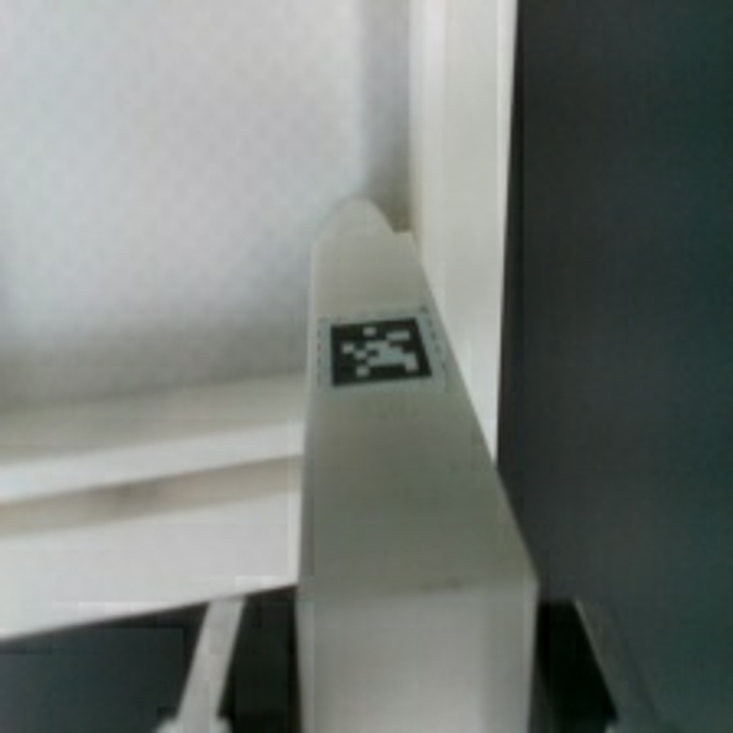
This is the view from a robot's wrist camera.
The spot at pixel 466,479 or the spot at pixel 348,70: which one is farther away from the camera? the spot at pixel 348,70
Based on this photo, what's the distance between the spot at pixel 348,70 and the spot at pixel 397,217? 3.4 centimeters
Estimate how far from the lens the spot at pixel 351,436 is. 8.6 centimeters
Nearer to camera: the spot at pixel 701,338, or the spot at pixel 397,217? the spot at pixel 397,217
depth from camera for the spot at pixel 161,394 18.9 centimeters
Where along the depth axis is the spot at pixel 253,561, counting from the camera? 17.8 centimeters
